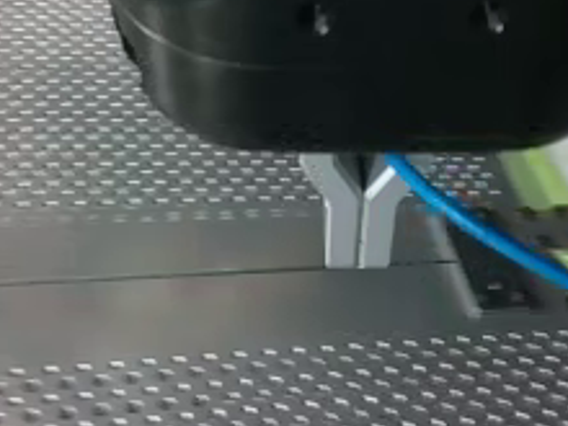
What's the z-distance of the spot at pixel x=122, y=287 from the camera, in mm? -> Depth: 543 mm.
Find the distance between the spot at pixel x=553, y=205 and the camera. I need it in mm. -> It's roughly 660 mm from the lens.
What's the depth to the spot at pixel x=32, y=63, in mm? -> It's about 688 mm away.
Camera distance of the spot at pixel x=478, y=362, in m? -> Around 0.543 m.
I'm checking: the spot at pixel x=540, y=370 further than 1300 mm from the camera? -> No
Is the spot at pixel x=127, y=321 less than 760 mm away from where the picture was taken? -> Yes
